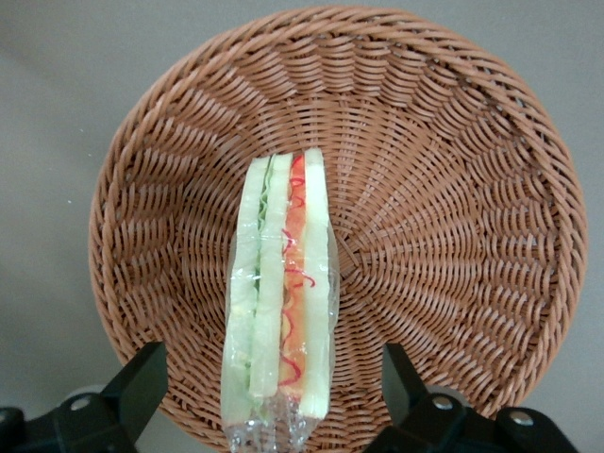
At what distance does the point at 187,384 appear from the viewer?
9.94 inches

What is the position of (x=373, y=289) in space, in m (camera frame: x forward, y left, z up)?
(0.260, -0.049, -0.041)

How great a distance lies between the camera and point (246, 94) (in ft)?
0.727

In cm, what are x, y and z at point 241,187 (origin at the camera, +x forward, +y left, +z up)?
(24.8, 4.3, 3.0)

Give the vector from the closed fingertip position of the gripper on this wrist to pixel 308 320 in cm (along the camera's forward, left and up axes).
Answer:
(0.8, -1.4, 1.1)

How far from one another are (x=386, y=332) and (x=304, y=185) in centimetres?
13.1

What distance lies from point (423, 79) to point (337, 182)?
8.0 cm

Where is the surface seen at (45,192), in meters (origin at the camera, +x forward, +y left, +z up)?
(0.267, 0.190, 0.029)

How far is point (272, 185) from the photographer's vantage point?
0.697ft

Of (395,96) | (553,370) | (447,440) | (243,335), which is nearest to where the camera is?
(447,440)

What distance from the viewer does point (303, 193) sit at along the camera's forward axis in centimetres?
20.5

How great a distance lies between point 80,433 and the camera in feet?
0.299

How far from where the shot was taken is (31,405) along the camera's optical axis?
0.306 metres

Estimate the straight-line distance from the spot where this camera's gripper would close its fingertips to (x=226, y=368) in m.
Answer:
0.024

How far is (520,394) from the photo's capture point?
227 millimetres

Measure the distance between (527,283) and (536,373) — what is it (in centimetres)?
5.5

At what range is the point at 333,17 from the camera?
18.7 cm

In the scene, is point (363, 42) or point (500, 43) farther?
point (500, 43)

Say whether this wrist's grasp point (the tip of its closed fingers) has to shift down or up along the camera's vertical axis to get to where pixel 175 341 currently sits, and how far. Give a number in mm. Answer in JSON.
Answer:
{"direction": "down", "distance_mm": 25}

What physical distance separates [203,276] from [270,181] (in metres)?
0.097

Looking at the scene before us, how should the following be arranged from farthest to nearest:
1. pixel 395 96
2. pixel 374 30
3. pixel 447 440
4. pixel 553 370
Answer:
pixel 553 370 > pixel 395 96 > pixel 374 30 > pixel 447 440

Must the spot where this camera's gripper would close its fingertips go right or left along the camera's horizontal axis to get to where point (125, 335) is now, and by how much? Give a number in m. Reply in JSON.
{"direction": "left", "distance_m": 0.101}

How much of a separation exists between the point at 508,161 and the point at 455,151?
0.035 m

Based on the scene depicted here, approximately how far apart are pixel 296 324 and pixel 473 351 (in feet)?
0.504

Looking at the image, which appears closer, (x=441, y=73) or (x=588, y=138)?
(x=441, y=73)

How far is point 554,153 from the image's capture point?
0.645 ft

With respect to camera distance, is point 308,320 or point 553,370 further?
point 553,370
